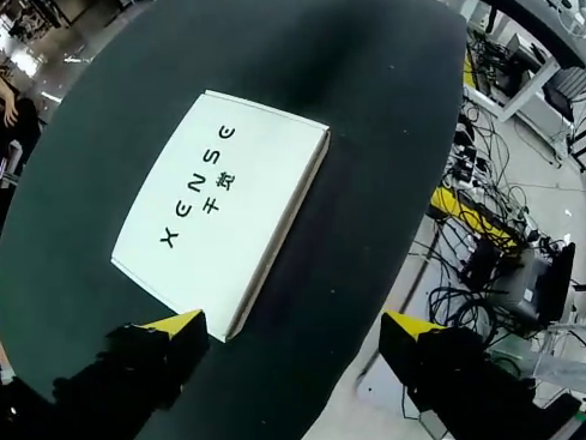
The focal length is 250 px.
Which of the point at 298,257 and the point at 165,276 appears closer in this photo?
the point at 165,276

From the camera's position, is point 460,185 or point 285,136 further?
point 460,185

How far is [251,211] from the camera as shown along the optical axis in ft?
0.646

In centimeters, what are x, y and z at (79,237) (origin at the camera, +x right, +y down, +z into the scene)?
(-28.4, 2.3, 24.8)

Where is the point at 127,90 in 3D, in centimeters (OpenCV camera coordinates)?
(-25.9, -20.4, 29.6)

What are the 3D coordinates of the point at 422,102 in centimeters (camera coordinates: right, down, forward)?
(15.6, -14.2, 25.3)

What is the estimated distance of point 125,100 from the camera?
29.1 cm

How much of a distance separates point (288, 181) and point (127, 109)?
11.16 inches

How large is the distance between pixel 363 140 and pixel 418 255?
0.802 m

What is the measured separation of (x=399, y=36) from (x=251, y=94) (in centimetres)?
24.6

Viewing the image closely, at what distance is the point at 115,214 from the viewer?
0.250 metres

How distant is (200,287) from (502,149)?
5.163 ft

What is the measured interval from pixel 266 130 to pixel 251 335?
184mm

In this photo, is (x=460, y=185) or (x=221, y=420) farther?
(x=460, y=185)

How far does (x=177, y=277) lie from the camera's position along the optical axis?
189mm

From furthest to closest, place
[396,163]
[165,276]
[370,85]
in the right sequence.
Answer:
[370,85] > [396,163] > [165,276]

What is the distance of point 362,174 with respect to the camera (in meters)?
0.238

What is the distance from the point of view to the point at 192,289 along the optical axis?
0.186 m

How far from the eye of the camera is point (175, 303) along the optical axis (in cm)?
18.4

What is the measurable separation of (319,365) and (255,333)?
2.57 inches

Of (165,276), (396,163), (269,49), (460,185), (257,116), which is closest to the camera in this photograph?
(165,276)

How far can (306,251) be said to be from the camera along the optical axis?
8.91 inches

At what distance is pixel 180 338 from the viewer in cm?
8.1
